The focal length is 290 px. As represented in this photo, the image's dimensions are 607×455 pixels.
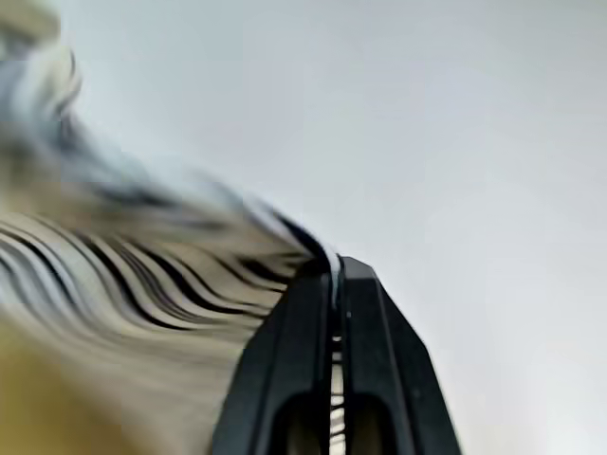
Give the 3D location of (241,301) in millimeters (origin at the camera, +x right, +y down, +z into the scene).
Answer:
(-25, 22, 107)

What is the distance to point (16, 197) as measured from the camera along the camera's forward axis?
0.351 feet

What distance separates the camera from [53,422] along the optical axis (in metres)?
0.10

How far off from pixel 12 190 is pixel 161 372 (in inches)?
3.49

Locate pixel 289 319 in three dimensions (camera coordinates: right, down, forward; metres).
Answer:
(-0.005, 0.017, 0.066)

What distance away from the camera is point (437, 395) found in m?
0.06

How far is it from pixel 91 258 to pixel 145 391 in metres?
0.06

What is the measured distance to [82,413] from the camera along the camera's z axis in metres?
0.11

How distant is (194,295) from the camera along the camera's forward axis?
10.9cm

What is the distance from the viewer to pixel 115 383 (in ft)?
0.37

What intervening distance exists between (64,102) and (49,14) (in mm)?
50

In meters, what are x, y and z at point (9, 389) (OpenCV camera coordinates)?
(-0.104, 0.051, 0.097)

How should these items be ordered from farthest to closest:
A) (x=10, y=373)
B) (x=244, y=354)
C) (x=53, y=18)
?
(x=53, y=18) > (x=10, y=373) > (x=244, y=354)

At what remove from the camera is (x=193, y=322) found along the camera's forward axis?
112mm

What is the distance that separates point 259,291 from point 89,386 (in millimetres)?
76

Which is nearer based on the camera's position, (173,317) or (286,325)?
(286,325)

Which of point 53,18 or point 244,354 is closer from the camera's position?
point 244,354

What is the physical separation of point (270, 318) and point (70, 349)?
97 millimetres

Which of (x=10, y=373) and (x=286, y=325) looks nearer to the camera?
(x=286, y=325)

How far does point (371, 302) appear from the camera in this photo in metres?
0.07

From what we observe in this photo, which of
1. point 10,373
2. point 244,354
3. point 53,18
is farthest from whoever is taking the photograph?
point 53,18

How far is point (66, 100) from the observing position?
13.2cm

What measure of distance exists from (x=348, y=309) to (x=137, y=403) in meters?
0.10
